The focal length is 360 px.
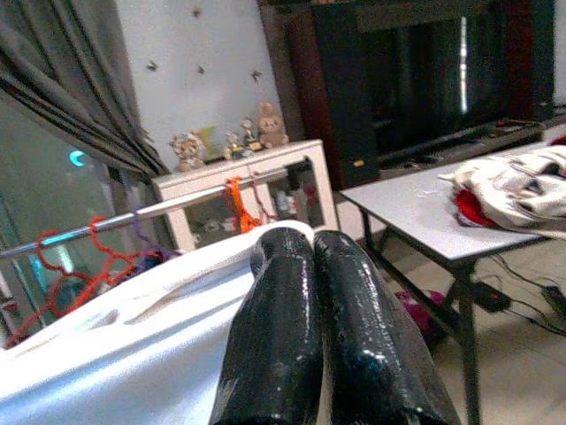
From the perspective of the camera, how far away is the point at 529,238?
61.1 cm

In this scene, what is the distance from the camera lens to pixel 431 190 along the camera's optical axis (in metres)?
0.970

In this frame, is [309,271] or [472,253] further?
[472,253]

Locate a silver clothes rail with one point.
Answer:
(177, 205)

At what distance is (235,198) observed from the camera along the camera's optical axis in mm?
633

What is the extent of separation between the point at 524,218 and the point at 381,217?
0.320 m

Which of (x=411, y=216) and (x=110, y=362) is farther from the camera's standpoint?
(x=411, y=216)

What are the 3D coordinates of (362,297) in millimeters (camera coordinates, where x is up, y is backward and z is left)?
(-16, -65, -14)

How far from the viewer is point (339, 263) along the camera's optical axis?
3.01 inches

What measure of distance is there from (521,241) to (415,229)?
0.661ft

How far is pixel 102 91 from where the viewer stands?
1250 mm

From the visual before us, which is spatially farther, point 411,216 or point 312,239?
point 411,216

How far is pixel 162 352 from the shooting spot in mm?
108

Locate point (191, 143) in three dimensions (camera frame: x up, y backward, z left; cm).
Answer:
(25.1, -137.8, 35.4)

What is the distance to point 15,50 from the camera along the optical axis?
114.4 centimetres

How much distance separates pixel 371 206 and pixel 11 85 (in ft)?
4.001

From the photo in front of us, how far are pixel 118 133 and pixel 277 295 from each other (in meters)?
1.421

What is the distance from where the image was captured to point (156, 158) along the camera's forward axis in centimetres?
138.2

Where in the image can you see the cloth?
(133, 353)
